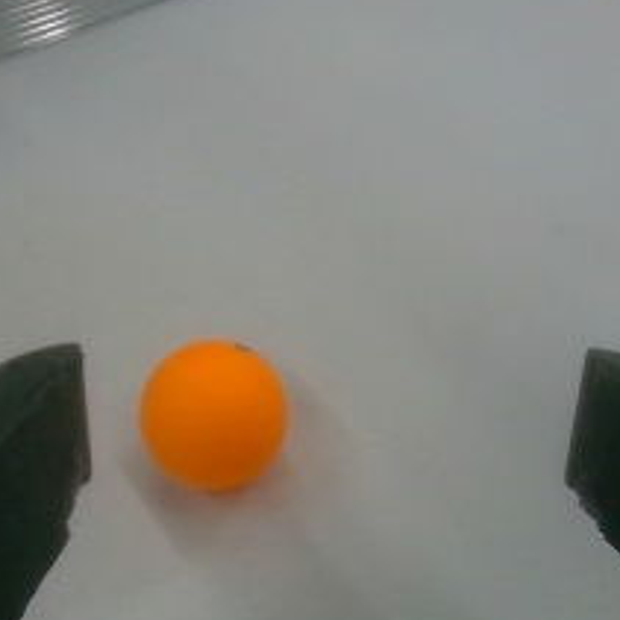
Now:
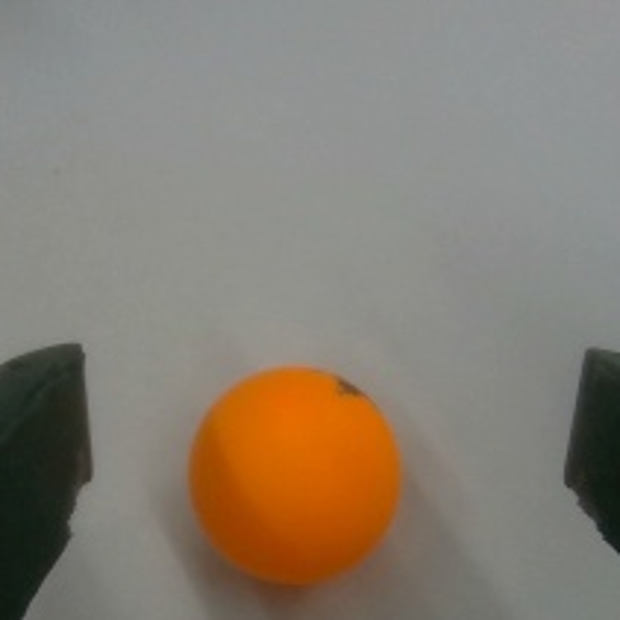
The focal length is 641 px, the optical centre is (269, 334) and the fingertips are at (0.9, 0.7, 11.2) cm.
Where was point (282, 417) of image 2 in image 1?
[209, 374]
